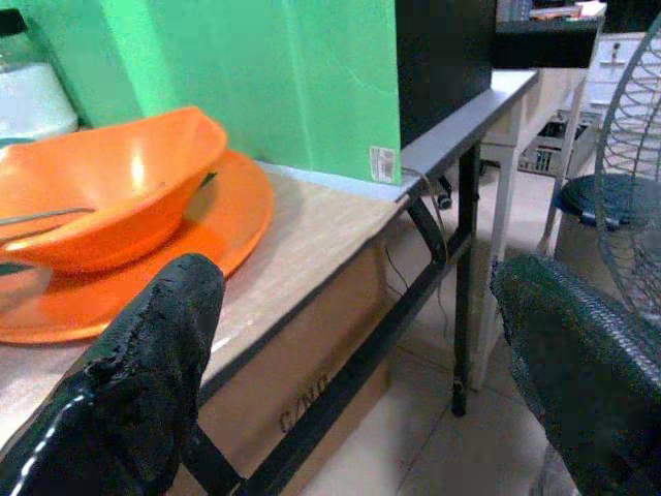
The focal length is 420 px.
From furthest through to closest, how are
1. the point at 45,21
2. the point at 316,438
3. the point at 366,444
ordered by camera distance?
the point at 366,444 → the point at 45,21 → the point at 316,438

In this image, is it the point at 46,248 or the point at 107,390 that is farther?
the point at 46,248

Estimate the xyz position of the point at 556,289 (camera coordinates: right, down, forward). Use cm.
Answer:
(4.1, 0.9, 7.7)

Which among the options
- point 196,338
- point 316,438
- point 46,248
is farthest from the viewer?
point 316,438

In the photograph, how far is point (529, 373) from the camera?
8.4cm

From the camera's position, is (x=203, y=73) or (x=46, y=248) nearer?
(x=46, y=248)

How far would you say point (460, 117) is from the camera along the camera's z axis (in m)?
0.44

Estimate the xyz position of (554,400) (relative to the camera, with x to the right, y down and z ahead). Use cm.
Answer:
(4.1, 2.9, 7.6)

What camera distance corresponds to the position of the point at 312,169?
345 millimetres

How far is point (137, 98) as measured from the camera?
45.9 cm

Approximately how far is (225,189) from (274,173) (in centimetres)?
4.8

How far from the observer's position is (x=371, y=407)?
0.87 m

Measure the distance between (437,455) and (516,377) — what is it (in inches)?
32.18

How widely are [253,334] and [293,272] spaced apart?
4.2 centimetres

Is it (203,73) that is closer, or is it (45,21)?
(203,73)

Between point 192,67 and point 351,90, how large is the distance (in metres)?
0.17

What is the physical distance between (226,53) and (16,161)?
0.18 m

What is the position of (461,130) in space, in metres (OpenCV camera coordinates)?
(0.127, -0.110, 0.407)

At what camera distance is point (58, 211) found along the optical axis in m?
0.30

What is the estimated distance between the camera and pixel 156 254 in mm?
269

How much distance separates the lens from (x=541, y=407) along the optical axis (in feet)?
0.26

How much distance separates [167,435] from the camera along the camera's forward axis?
6.8cm

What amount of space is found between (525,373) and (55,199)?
0.33 metres
